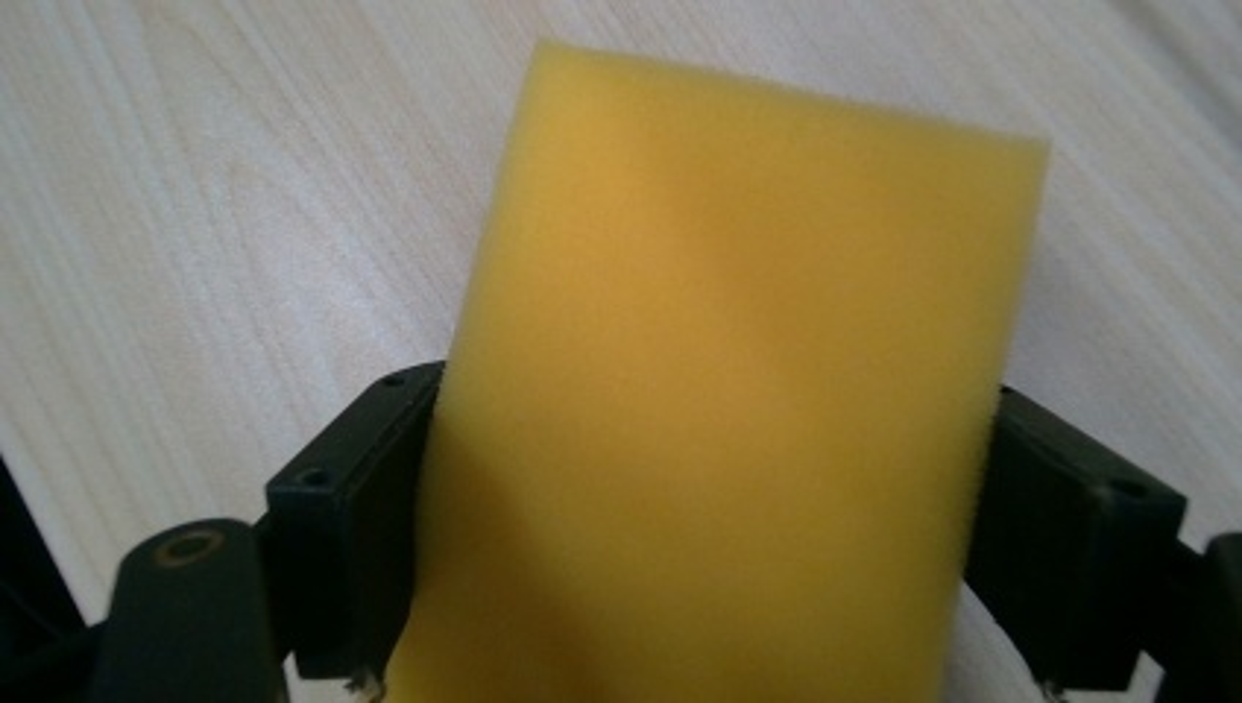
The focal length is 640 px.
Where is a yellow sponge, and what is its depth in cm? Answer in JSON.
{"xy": [713, 414], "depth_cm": 7.5}
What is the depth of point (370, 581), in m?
0.069
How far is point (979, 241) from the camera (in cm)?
7.7
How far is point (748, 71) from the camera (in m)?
0.119
